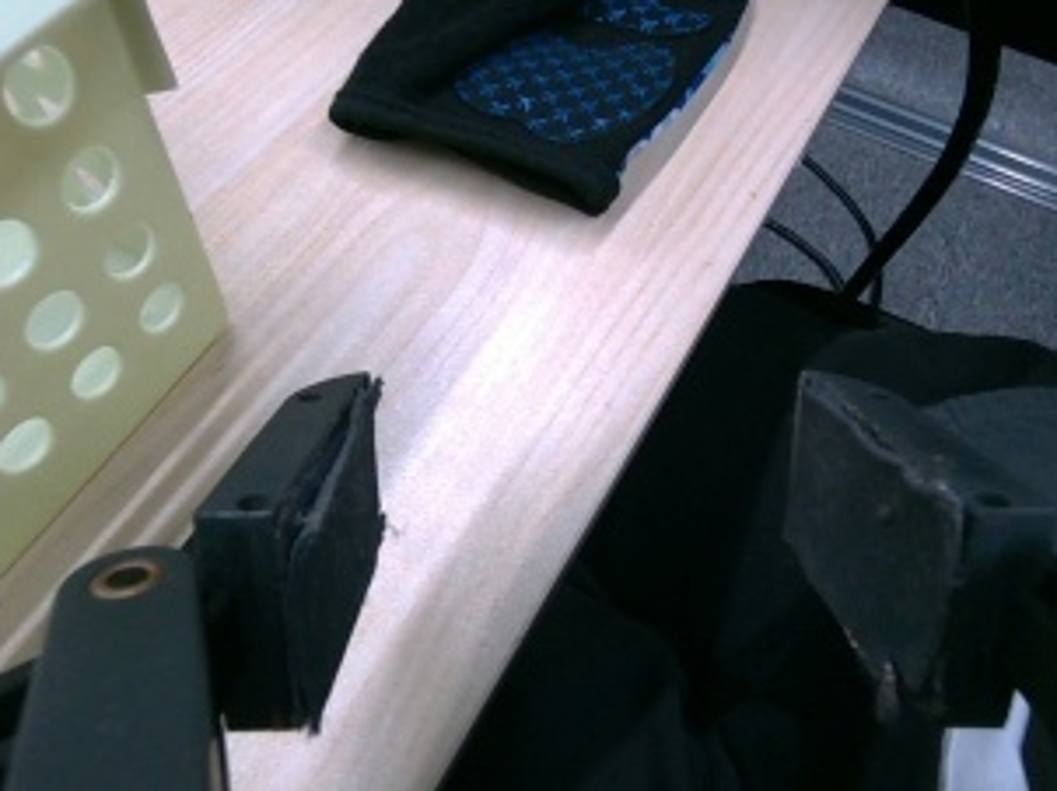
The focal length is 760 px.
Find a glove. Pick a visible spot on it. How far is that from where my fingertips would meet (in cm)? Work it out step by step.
Where the fingertips would meet: pixel (593, 414), depth ≈ 11.2 cm
Glove: pixel (537, 54), depth ≈ 19.0 cm
Forward = object depth − fingertip depth = 19.0 − 11.2 = 7.8 cm
Right of the fingertips ≈ -0.7 cm
Down from the fingertips ≈ -8.6 cm
Distance = √(forward² + right² + down²) = √(7.8² + (-0.7)² + (-8.6)²) = 11.6 cm
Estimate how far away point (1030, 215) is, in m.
1.017
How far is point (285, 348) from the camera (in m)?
0.150
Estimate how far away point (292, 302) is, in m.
0.156
